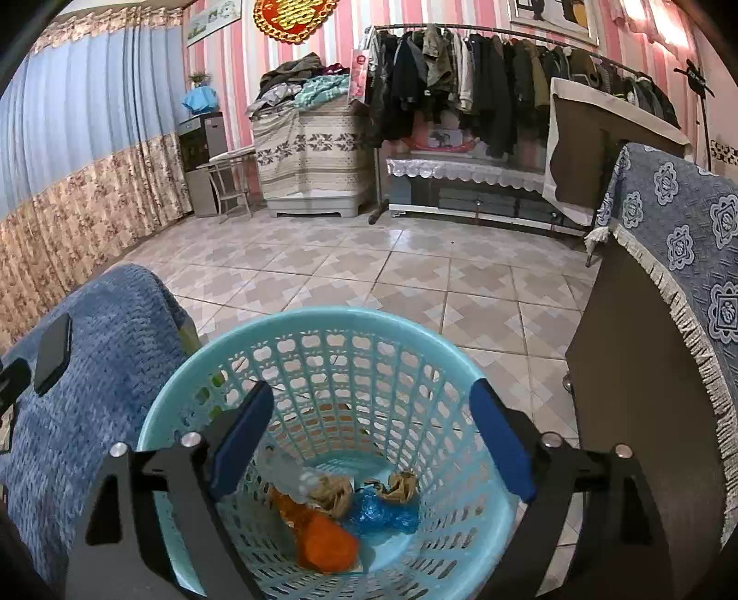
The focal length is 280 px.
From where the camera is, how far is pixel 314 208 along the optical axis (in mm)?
1899

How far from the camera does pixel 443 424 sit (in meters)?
0.218

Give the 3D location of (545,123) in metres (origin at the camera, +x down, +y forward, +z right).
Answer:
(-1.094, 1.230, 1.066)

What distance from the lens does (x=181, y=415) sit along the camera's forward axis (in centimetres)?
17.1

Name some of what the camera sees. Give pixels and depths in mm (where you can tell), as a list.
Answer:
- turquoise mesh basket (323,319)
- dark cabinet (637,369)
- fringed blue patterned cover (692,240)
- blue plastic scrap (383,513): 255 mm
- orange wrapper (323,540): 209 mm

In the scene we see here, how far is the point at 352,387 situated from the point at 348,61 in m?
2.278

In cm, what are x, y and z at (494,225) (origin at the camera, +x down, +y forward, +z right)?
(-50.3, 168.2, 80.4)

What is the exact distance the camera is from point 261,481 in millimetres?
260

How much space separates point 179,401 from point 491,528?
0.224m

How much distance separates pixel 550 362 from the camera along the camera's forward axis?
78.3 centimetres

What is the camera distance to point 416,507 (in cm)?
27.1

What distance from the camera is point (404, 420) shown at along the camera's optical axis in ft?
0.881

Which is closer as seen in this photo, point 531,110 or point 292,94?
point 531,110

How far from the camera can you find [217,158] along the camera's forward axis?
1.859 meters

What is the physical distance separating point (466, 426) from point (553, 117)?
61.14 inches

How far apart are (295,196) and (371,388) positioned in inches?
73.70

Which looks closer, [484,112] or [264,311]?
[264,311]

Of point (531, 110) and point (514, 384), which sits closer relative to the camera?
point (514, 384)
